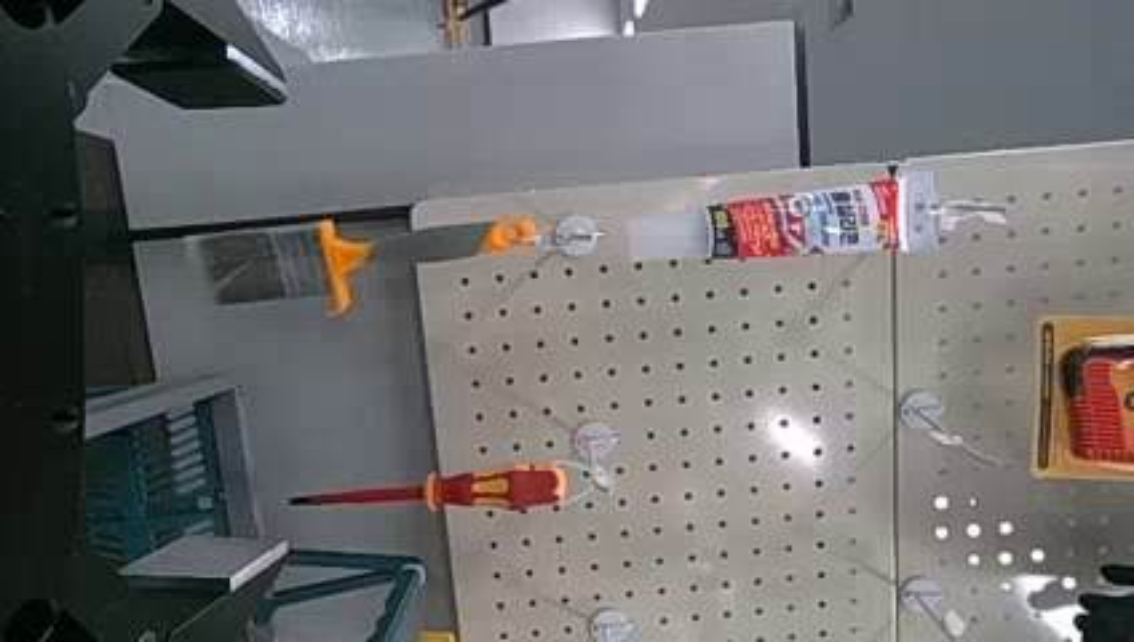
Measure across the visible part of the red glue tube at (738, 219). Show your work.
True span ~ 21.1 cm
Edge pixels: (629, 224), (939, 210)
Span in the image = sqrt((939 - 629)**2 + (224 - 210)**2) = 310 px
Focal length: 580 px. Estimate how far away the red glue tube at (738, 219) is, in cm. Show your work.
Depth = focal length * true span / span in the image = 580 * 21.1 / 310 = 39.5 cm
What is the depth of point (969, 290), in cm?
48.7
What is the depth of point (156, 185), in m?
0.51
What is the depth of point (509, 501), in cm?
40.7
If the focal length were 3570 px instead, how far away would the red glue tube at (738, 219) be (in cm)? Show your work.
Depth = focal length * true span / span in the image = 3570 * 21.1 / 310 = 243.0 cm
